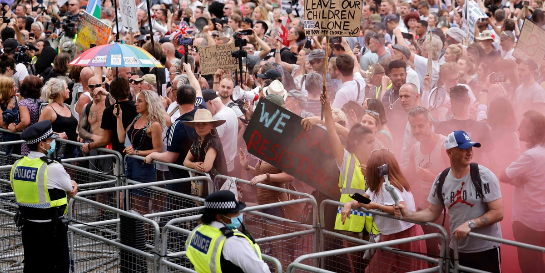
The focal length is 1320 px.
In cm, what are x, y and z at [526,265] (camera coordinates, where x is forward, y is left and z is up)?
(1158, -223, -113)

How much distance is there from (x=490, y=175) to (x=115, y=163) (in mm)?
8276

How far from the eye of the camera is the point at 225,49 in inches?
803

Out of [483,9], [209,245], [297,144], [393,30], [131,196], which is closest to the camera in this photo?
[209,245]

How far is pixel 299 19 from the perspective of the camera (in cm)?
2906

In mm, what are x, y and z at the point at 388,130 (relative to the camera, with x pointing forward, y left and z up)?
(15039, -1321, 65)

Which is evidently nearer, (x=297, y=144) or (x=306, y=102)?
(x=297, y=144)

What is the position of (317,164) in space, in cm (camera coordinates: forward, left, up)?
(1331, -45, -29)

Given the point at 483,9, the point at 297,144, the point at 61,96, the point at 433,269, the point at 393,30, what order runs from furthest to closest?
the point at 483,9, the point at 393,30, the point at 61,96, the point at 297,144, the point at 433,269

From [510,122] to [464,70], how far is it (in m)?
6.31

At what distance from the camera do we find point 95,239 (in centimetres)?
1263

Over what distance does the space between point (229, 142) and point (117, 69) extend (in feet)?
6.77

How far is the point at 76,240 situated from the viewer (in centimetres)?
1348

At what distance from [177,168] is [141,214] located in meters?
0.71

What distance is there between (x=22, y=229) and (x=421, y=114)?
13.5 feet

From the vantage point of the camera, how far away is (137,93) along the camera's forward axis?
2136 centimetres

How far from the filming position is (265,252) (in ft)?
42.2

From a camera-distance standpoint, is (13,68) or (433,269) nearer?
(433,269)

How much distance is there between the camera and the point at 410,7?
33312mm

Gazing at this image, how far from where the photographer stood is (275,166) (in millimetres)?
13633

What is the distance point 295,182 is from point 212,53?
507 cm

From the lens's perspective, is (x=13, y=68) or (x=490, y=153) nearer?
(x=490, y=153)

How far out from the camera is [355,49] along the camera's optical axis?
2480 cm
